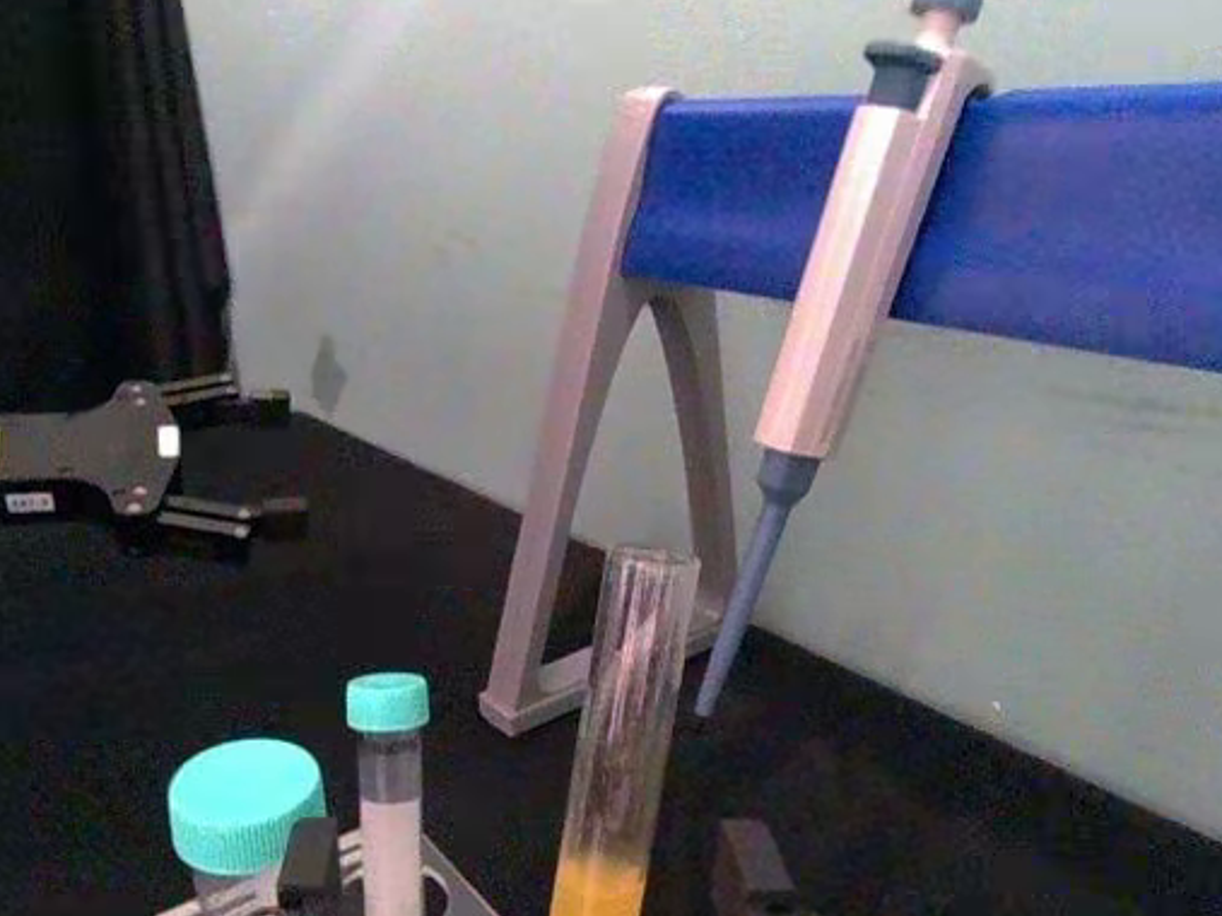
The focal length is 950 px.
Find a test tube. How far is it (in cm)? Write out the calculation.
Position in the image: (649, 584)
Edge pixels: (570, 789), (656, 804)
Span in pixels = sqrt((656 - 570)^2 + (804 - 789)^2) = 87 px
Actual span: about 1.7 cm
Distance from the camera = focal length * actual span / span in pixels = 950 * 1.7 / 87 = 18.6 cm
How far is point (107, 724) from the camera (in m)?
0.450
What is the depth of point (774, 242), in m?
0.330
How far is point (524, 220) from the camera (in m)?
0.613
